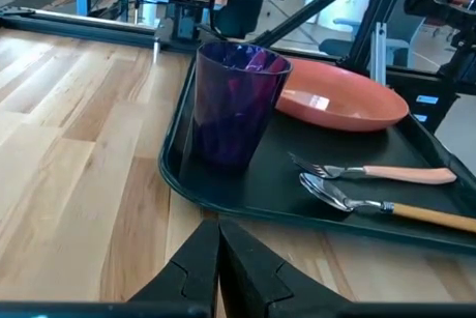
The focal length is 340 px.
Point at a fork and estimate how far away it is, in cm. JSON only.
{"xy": [441, 175], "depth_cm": 38.9}
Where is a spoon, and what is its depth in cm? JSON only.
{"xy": [322, 189], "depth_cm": 33.6}
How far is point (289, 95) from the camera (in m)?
0.58
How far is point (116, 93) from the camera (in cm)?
49.0
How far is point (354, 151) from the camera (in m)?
0.44
